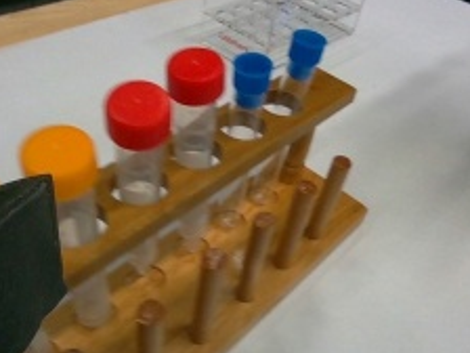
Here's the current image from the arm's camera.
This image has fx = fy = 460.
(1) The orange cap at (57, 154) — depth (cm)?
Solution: 12.9 cm
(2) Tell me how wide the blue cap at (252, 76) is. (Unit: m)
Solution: 0.014 m
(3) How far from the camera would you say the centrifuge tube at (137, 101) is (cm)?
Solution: 13.9 cm
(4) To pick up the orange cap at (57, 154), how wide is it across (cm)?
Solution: 2.0 cm
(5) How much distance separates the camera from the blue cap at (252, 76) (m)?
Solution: 0.180 m
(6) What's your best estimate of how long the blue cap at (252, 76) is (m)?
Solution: 0.022 m
